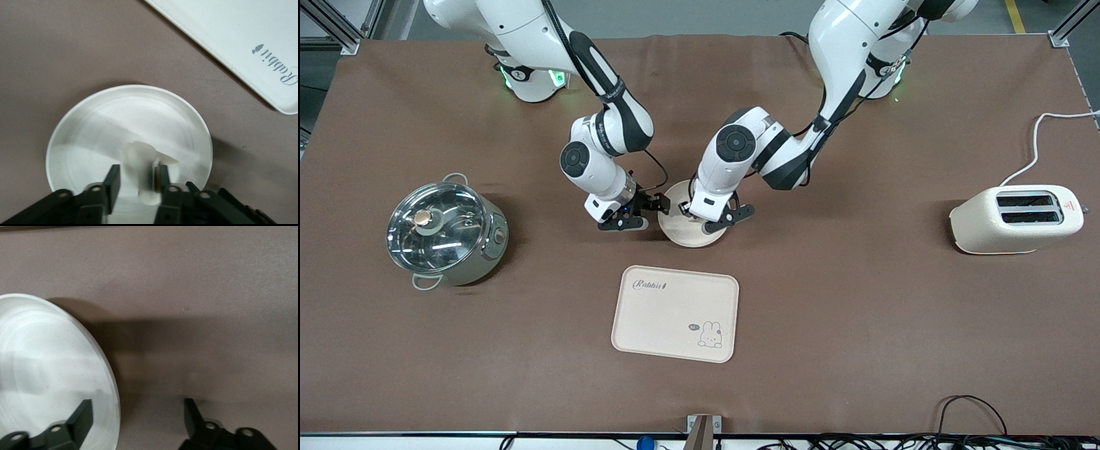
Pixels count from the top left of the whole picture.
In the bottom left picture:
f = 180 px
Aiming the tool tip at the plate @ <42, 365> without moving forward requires 10.5 cm to the left and 2.7 cm up.
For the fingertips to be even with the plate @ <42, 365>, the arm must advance 3.3 cm.
